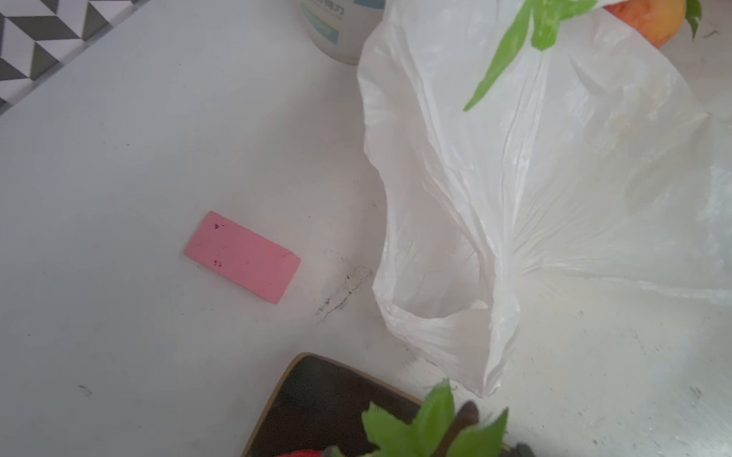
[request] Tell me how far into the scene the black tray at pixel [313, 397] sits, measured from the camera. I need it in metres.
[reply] 0.181 metres
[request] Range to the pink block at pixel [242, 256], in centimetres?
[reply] 22.2 centimetres
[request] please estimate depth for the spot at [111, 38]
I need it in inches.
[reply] 13.0 inches
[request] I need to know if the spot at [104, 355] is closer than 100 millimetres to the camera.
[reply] no
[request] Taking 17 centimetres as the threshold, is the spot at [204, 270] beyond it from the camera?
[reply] yes
